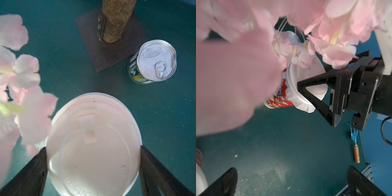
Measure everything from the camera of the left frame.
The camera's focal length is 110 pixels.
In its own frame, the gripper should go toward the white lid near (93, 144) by 2 mm right and 17 mm up.
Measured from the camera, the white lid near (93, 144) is 87 mm away.
